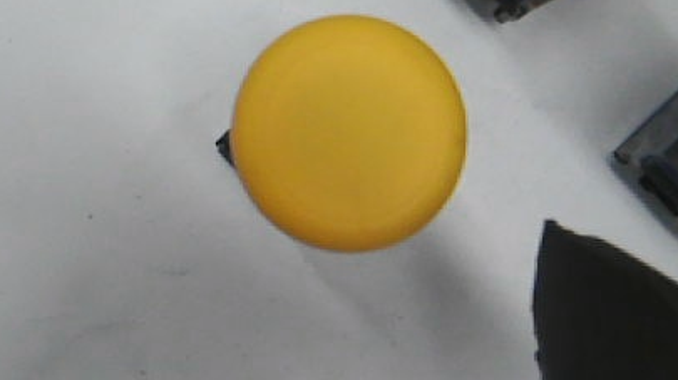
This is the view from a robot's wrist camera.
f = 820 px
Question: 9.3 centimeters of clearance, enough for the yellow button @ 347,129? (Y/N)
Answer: Y

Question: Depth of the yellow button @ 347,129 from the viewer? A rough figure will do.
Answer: About 5 inches from the camera.

